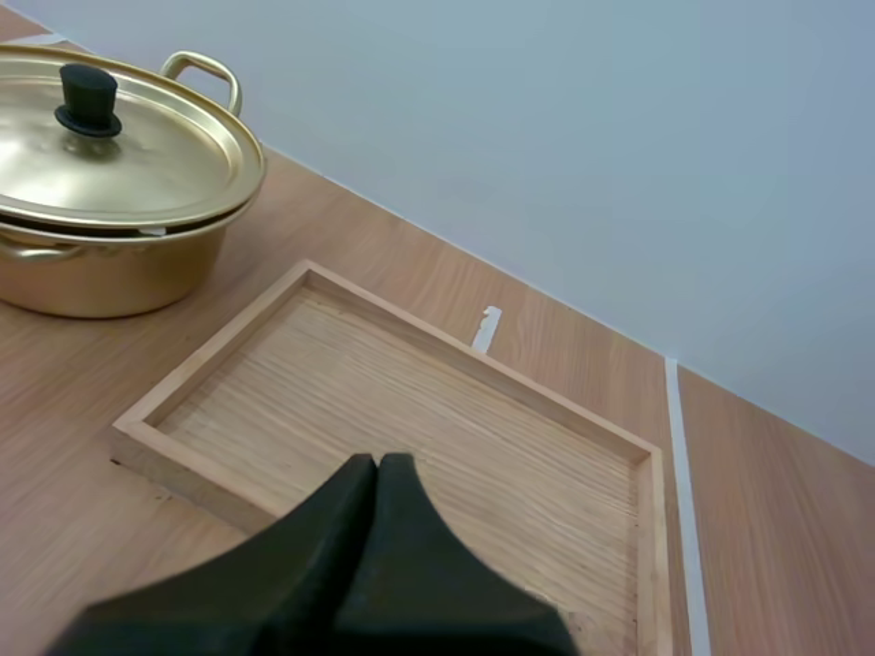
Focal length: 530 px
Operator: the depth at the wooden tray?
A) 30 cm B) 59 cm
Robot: A
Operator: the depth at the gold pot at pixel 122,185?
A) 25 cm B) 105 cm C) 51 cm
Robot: A
